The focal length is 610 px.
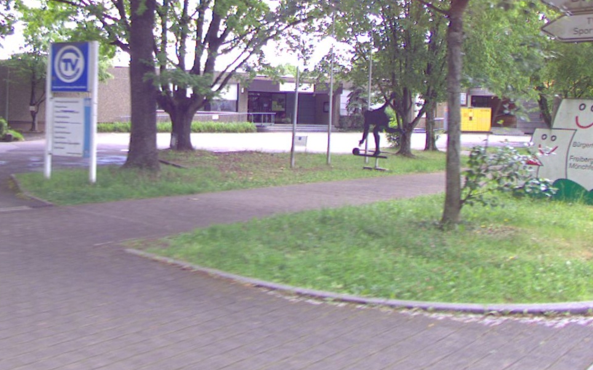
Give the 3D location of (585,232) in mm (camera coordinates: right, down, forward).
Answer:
(3402, 505, 8234)

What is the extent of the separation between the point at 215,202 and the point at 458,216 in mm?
4023

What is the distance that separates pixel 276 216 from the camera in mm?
8739

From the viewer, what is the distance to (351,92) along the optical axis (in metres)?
49.6

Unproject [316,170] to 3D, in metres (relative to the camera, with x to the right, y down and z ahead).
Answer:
(0.55, -0.42, 17.90)

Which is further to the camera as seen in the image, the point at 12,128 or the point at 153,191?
the point at 12,128

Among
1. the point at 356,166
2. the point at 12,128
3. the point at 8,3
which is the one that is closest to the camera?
the point at 356,166

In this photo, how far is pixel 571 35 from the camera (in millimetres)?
8485

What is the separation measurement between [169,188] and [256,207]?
257 cm

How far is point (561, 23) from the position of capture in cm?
852

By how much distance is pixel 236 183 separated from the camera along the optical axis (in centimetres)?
1368

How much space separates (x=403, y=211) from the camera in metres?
8.38

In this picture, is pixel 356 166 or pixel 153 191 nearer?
pixel 153 191

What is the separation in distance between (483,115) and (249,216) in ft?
159

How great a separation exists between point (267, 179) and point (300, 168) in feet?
13.0

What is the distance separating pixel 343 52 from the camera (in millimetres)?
27105

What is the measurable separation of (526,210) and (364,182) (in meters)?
5.44

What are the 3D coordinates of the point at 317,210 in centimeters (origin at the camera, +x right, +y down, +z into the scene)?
(27, 33, 900)

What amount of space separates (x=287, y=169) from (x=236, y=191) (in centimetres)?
496

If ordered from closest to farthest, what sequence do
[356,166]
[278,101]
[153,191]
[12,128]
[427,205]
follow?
[427,205] → [153,191] → [356,166] → [12,128] → [278,101]

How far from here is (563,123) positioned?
39.3 feet

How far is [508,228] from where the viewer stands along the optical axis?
8.35 m

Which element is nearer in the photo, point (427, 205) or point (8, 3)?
point (427, 205)
